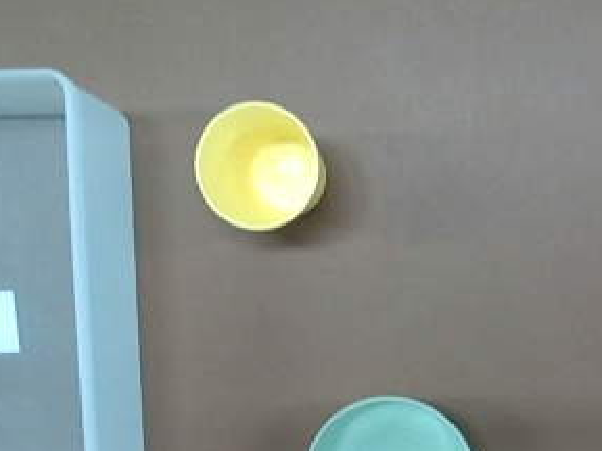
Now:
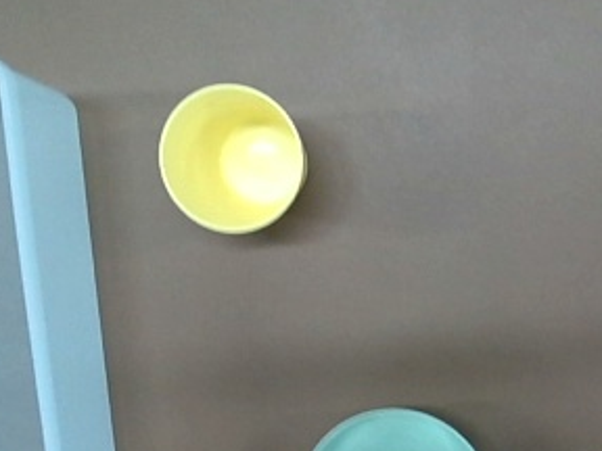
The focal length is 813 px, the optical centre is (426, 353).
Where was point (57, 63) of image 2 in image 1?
[114, 84]
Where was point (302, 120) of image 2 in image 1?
[323, 138]
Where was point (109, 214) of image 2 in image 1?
[151, 215]
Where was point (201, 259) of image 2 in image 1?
[229, 259]
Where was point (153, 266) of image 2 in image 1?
[186, 263]
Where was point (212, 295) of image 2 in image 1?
[236, 291]
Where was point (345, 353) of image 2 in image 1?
[353, 348]
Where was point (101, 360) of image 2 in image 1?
[136, 345]
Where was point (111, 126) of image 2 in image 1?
[157, 139]
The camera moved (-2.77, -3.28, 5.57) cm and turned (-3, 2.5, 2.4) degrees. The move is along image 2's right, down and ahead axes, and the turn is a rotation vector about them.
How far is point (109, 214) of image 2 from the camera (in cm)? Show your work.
Match in image 1: (151, 215)
Lens distortion: small
With the camera's turn undone = (151, 215) rotated by (3, -2.5, -2.4) degrees = (101, 181)
Parallax in y = 181 - 214 = -33 px
Pixels from centre = 181 - 353 = -172 px
Depth = (focal length * move down - pixels from centre * move ahead) / parallax = (813 * (-3.28) - (-172) * 5.57) / (-33) = (-2666.64 - (-958.04)) / (-33) = -1708.6 / (-33) = 51.8 cm
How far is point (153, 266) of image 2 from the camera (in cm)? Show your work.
Match in image 1: (186, 263)
Lens distortion: small
With the camera's turn undone = (186, 263) rotated by (3, -2.5, -2.4) degrees = (141, 229)
Parallax in y = 229 - 266 = -37 px
Pixels from centre = 229 - 353 = -124 px
Depth = (focal length * move down - pixels from centre * move ahead) / parallax = (813 * (-3.28) - (-124) * 5.57) / (-37) = (-2666.64 - (-690.68)) / (-37) = -1975.96 / (-37) = 53.4 cm
